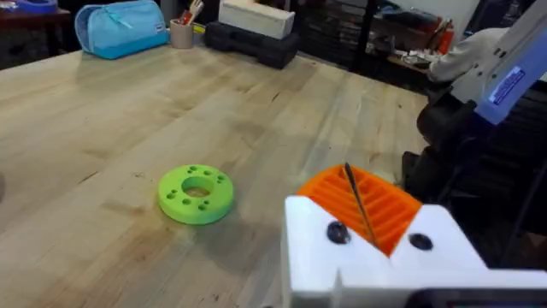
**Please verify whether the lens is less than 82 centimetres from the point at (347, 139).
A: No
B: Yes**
B

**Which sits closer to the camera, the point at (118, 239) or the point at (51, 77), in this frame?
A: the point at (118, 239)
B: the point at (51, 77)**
A

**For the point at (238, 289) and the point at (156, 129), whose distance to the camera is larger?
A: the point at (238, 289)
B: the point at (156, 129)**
B

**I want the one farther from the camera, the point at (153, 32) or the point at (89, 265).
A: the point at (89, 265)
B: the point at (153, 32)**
B

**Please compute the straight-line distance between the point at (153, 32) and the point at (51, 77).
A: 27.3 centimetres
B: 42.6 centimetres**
A

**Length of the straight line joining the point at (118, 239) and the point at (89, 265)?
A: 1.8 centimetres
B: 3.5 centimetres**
B

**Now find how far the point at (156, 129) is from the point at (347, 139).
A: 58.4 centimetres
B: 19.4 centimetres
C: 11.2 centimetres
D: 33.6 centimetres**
D

